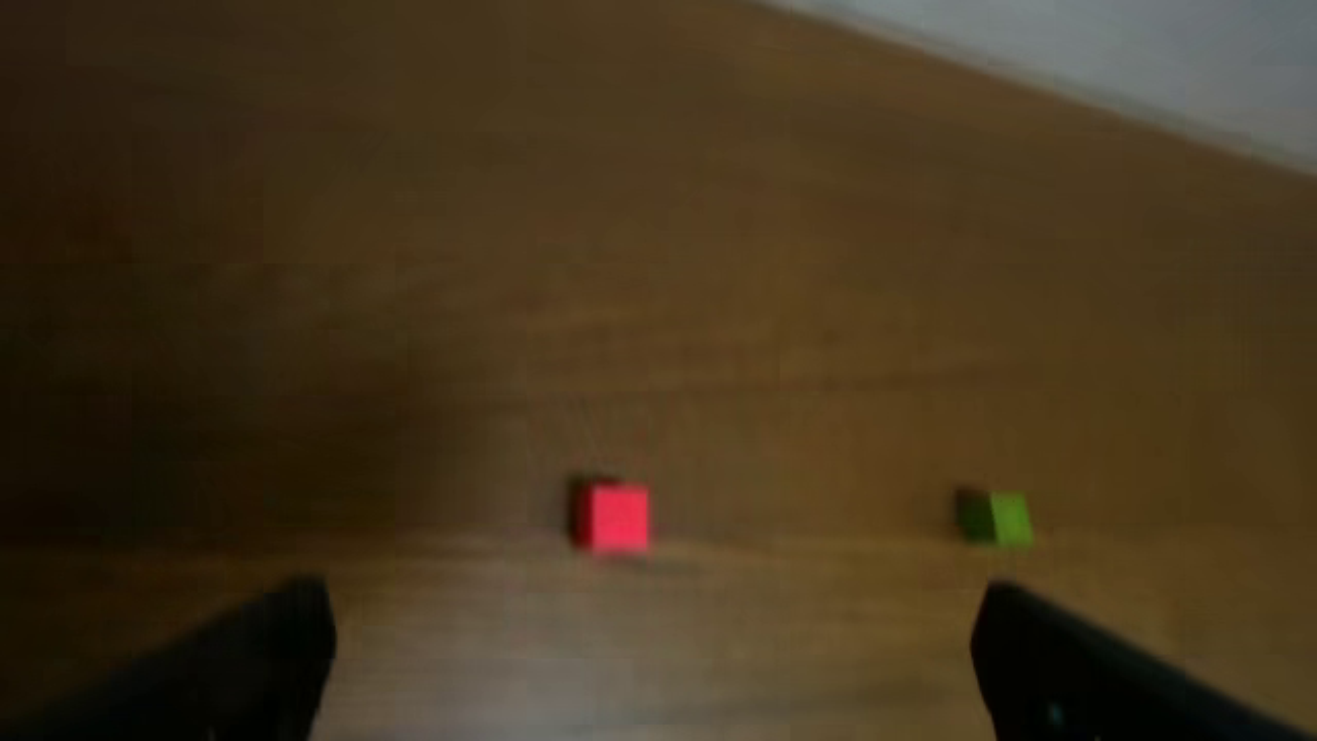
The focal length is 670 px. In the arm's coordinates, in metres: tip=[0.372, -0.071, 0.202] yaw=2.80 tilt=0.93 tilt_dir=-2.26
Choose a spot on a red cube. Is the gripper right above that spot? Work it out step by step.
Red cube: at (610, 503)
Going straight down, the gripper lands at: (467, 627)
Error right in the image ≈ 0.051 m
Error up in the image ≈ 0.052 m
Image right, in the arm's axes = (cos(yaw), sin(yaw)) = (cos(2.80), sin(2.80)) = (-0.942, 0.335)
Image up, in the arm's axes = (-sin(yaw), cos(yaw)) = (-0.335, -0.942)
Move = error right · image right + error up · image up = 0.051 · (-0.942, 0.335) + 0.052 · (-0.335, -0.942) = (-0.065, -0.032) m
New position = tip + move = (0.372, -0.071) + (-0.065, -0.032) = (0.307, -0.103) m
Length of the move = √((-0.065)² + (-0.032)²) = 0.072 m
Lined up (within 0.02 m)? 0.072 ≥ 0.02, so no
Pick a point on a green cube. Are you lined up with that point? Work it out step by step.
Green cube: at (990, 511)
Going straight down, the gripper lands at: (467, 627)
Error right in the image ≈ 0.274 m
Error up in the image ≈ 0.070 m
Image right, in the arm's axes = (cos(yaw), sin(yaw)) = (cos(2.80), sin(2.80)) = (-0.942, 0.335)
Image up, in the arm's axes = (-sin(yaw), cos(yaw)) = (-0.335, -0.942)
Move = error right · image right + error up · image up = 0.274 · (-0.942, 0.335) + 0.070 · (-0.335, -0.942) = (-0.282, 0.026) m
New position = tip + move = (0.372, -0.071) + (-0.282, 0.026) = (0.090, -0.045) m
Length of the move = √((-0.282)² + 0.026²) = 0.283 m
Lined up (within 0.02 m)? 0.283 ≥ 0.02, so no
